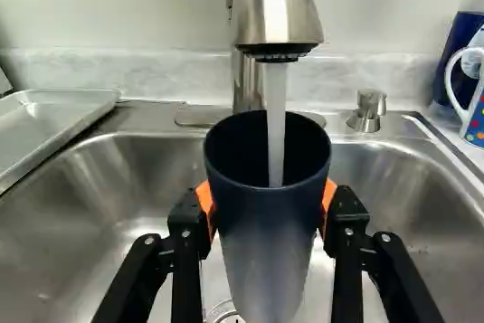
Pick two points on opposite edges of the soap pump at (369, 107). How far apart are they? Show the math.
Physical size ≈ 7.0 cm
Edge pixels: (360, 132), (376, 90)
Apparent size = √((376 - 360)² + (132 - 90)²) = 45 px
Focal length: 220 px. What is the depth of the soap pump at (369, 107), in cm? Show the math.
Distance from the camera = focal length · physical size / apparent size = 220 · 7.0 / 45 = 34.2 cm
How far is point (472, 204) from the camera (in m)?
0.240
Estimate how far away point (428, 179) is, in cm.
29.6
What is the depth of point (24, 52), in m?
0.421
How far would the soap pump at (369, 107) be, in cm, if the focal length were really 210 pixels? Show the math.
Distance from the camera = focal length · physical size / apparent size = 210 · 7.0 / 45 = 32.7 cm
